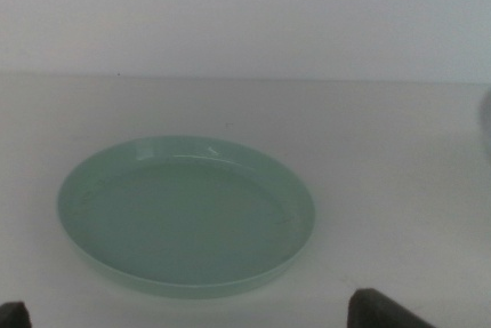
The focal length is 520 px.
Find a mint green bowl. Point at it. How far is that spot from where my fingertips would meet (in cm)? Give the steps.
Where the fingertips would meet: pixel (199, 326), depth ~ 11.9 cm
Mint green bowl: pixel (186, 215), depth ~ 38.0 cm
Forward = object depth - fingertip depth = 38.0 - 11.9 = 26.1 cm
Right of the fingertips ~ -0.2 cm
Down from the fingertips ~ -1.9 cm
Distance = sqrt(forward**2 + right**2 + down**2) = sqrt(26.1**2 + (-0.2)**2 + (-1.9)**2) = 26.2 cm
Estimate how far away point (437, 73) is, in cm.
61.4
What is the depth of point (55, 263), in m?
0.334
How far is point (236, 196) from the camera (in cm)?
40.4
